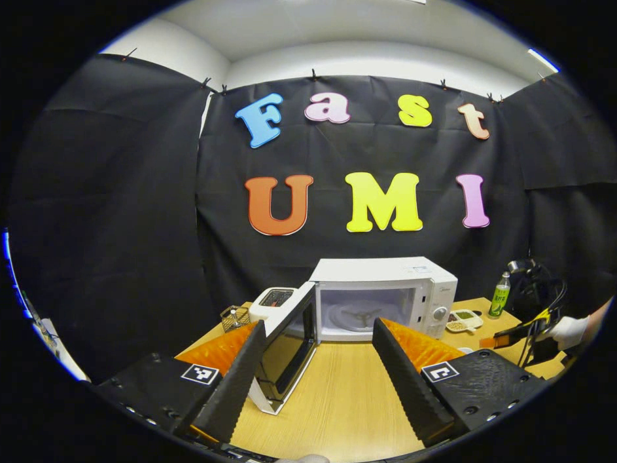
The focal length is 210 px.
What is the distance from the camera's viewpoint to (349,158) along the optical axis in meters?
0.859

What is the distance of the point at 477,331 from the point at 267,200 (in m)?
0.986

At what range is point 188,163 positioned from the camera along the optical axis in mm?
793

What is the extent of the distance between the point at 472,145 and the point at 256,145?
1.073m

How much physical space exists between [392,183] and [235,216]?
0.700 metres

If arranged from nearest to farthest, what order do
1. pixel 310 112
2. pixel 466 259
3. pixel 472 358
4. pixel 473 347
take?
pixel 472 358, pixel 473 347, pixel 466 259, pixel 310 112

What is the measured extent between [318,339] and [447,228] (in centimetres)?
73.6

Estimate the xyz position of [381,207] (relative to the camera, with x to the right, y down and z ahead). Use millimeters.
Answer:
(309, -118, 842)

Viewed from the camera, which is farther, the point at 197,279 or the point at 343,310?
the point at 197,279

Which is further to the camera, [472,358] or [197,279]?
[197,279]

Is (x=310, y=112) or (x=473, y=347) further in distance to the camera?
(x=310, y=112)

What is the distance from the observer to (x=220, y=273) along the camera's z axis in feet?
2.881

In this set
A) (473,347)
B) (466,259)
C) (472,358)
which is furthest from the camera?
(466,259)

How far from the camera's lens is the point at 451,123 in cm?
74.8

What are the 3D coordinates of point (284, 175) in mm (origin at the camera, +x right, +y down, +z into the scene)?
(-107, -272, 872)

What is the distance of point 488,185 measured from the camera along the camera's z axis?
716 millimetres

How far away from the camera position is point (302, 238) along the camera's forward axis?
86.7cm

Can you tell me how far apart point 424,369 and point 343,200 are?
2.730 ft

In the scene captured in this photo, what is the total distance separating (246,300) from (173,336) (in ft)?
1.379

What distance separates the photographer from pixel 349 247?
857 mm

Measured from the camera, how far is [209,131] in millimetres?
857

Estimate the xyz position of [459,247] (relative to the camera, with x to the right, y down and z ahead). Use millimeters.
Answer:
(679, 80, 764)

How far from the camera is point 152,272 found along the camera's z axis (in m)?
0.648
